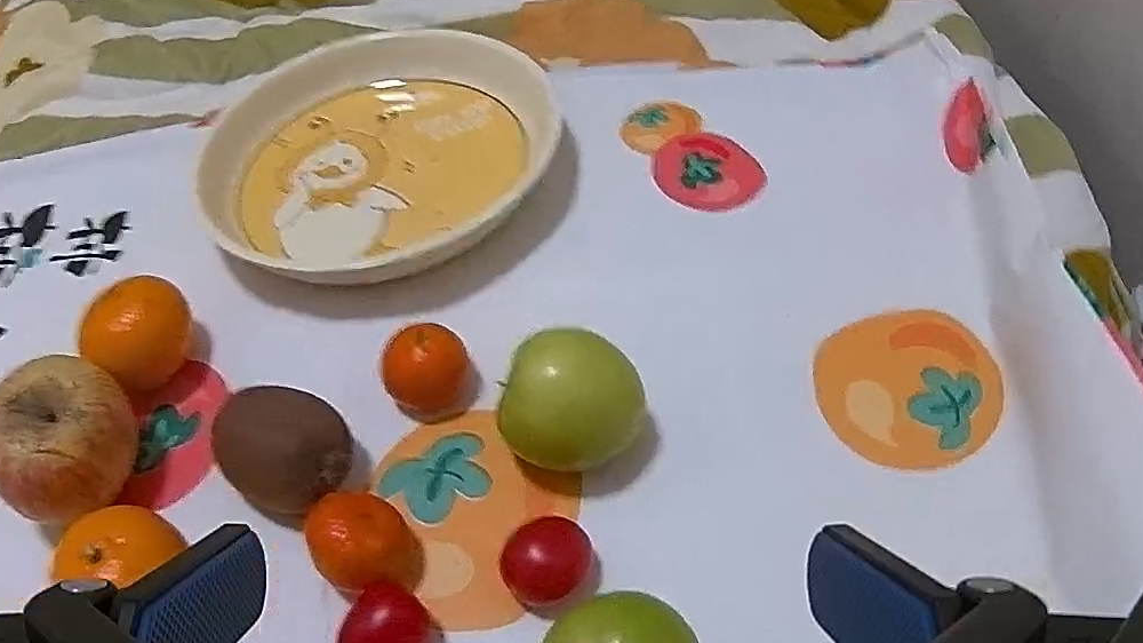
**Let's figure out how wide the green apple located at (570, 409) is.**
5.4 centimetres

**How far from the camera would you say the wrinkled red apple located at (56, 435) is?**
30.1 centimetres

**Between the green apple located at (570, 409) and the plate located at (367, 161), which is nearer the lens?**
the green apple

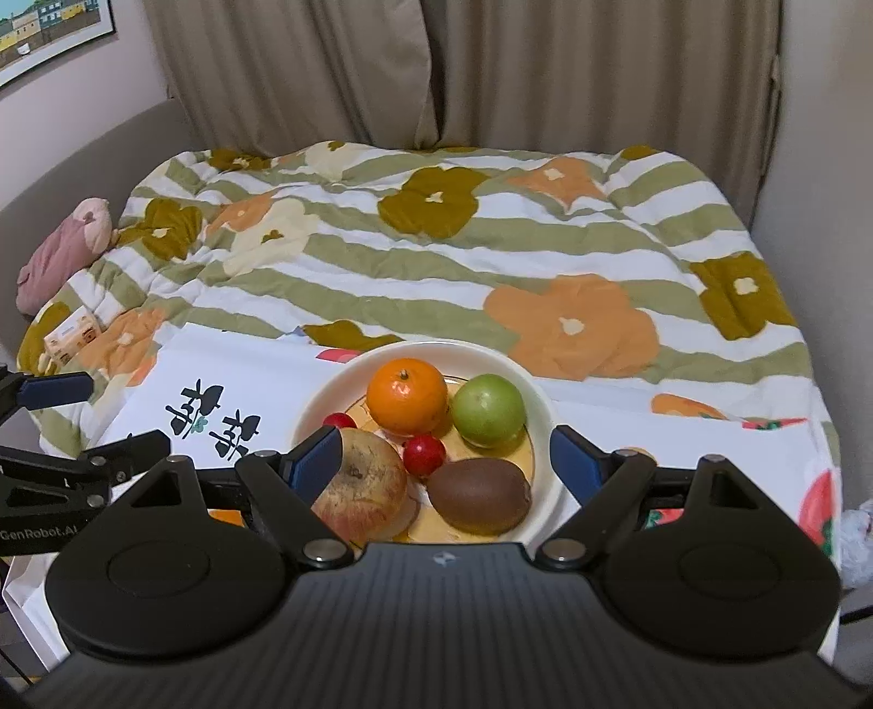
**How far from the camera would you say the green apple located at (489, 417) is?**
27.4 centimetres

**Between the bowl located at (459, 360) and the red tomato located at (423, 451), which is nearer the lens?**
the red tomato

